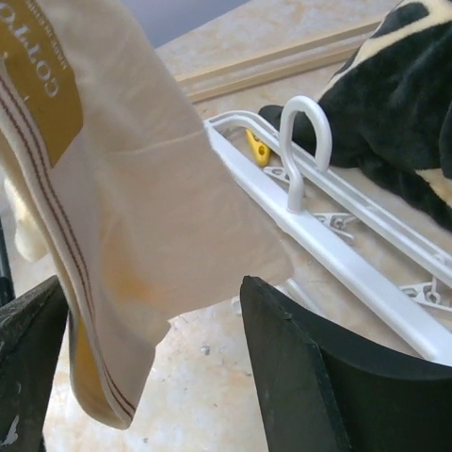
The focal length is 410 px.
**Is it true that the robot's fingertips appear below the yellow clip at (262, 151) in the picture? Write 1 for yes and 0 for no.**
1

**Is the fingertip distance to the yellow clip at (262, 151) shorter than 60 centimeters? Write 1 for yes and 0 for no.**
1

